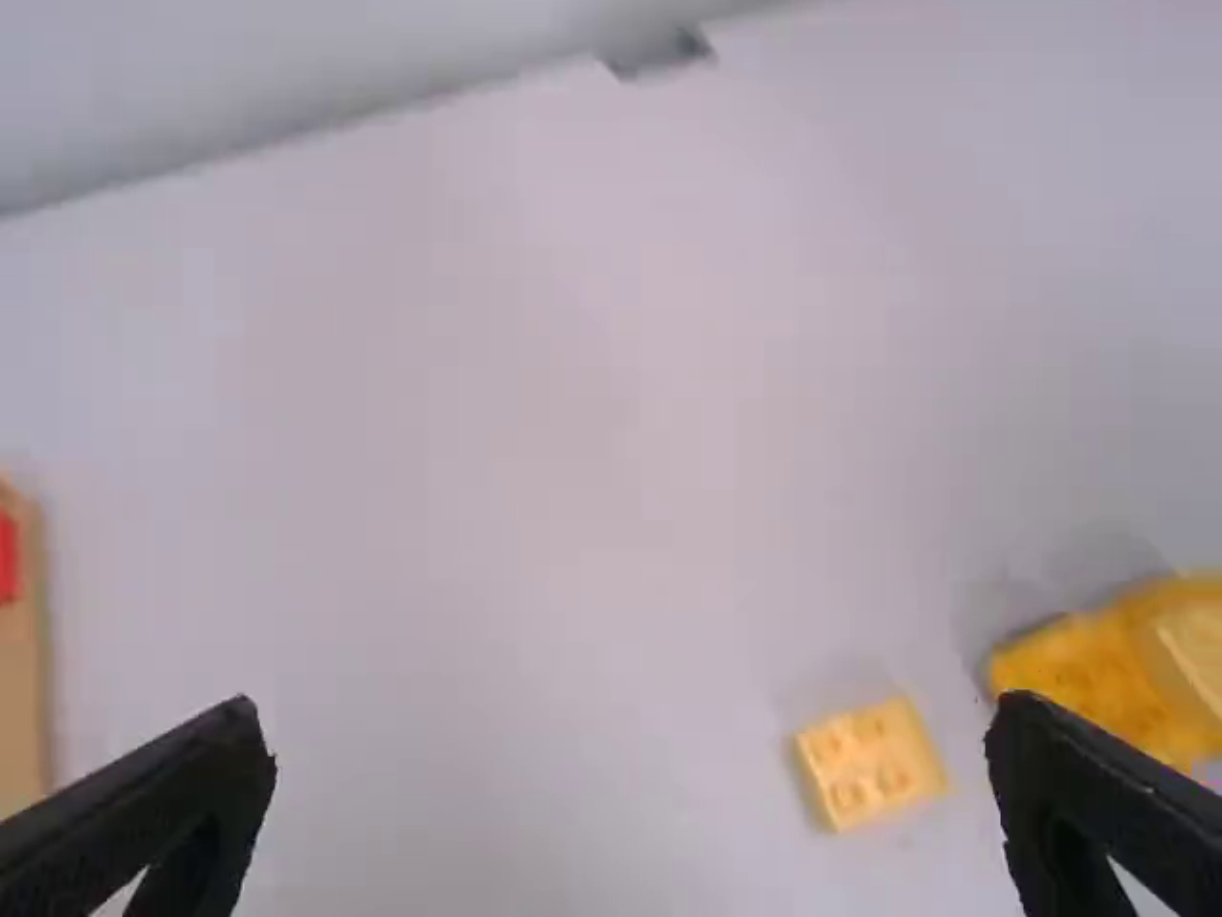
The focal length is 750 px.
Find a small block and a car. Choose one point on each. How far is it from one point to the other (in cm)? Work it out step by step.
Small block: at (873, 763), depth ≈ 24.2 cm
Car: at (1098, 684), depth ≈ 25.1 cm
Offset in the image plane ≈ 8.3 cm
Depth offset = 25.1 - 24.2 = 0.9 cm
Distance = √(offset in the image plane² + depth offset²) = √(8.3² + 0.9²) = 8.3 cm
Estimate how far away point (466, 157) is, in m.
0.430
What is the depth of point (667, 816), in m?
0.256
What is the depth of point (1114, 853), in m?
0.071
